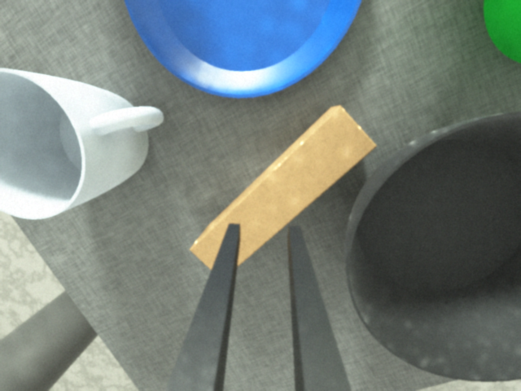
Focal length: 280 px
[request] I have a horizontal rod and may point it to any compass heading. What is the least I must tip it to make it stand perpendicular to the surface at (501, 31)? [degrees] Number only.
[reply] 4
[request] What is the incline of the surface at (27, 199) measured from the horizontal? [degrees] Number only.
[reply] 89
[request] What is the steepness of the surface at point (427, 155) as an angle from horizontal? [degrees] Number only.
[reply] 0
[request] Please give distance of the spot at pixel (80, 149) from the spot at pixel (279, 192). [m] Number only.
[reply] 0.17
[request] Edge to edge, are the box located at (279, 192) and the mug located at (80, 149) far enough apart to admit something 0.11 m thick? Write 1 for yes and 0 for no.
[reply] 0
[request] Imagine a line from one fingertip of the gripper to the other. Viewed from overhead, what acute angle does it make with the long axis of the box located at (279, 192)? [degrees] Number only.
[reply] 46
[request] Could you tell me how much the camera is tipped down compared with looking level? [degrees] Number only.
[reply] 73
